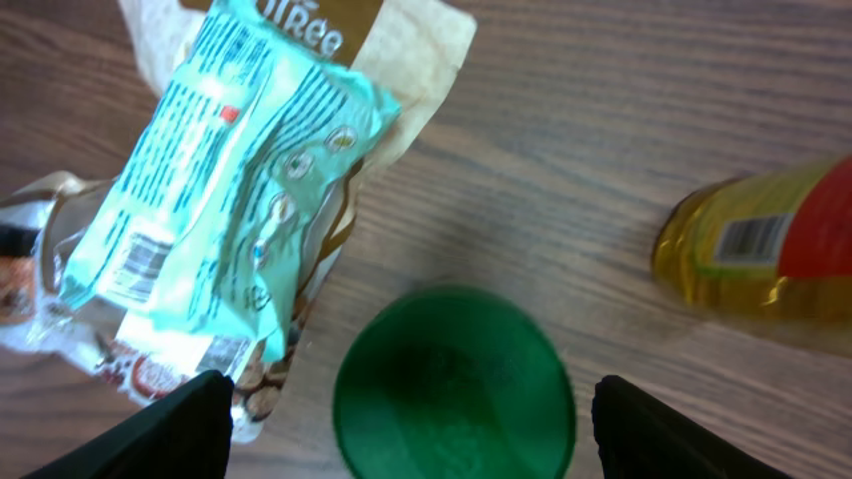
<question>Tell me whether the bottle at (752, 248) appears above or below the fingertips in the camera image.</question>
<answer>Above</answer>
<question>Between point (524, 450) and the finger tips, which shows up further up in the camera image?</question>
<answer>The finger tips</answer>
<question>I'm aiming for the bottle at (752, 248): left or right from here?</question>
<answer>Right</answer>
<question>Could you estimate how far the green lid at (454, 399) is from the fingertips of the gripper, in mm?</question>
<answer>20 mm</answer>
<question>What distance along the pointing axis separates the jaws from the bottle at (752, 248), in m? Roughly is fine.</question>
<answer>0.04 m</answer>
